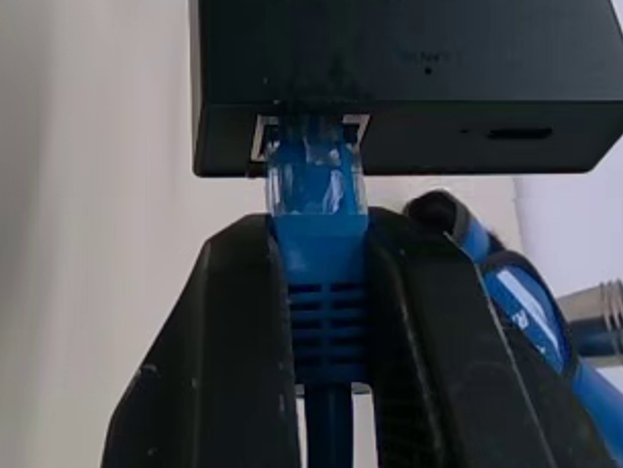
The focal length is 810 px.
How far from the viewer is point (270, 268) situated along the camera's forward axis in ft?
0.258

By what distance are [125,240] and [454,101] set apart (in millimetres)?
174

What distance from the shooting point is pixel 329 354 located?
90 mm

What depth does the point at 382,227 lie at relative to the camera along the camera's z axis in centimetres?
9.5

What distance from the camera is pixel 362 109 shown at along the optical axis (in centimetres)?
10.4

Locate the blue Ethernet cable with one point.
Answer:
(313, 211)

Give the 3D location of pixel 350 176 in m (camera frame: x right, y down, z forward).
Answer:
(0.005, -0.007, 0.100)

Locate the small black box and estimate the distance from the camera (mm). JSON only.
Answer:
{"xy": [405, 13], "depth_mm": 112}

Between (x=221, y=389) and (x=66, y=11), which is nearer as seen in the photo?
(x=221, y=389)

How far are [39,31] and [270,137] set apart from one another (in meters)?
0.166

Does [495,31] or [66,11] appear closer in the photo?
[495,31]

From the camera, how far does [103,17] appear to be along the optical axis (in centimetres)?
27.6

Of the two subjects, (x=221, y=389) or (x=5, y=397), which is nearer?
(x=221, y=389)

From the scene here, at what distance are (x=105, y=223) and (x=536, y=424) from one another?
0.674 feet

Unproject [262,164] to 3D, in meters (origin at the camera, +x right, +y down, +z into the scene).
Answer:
(-0.007, -0.010, 0.114)

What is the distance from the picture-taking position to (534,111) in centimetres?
11.1

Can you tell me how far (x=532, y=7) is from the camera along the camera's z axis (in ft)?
0.381

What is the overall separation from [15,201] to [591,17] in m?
0.160

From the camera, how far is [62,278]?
0.753 feet
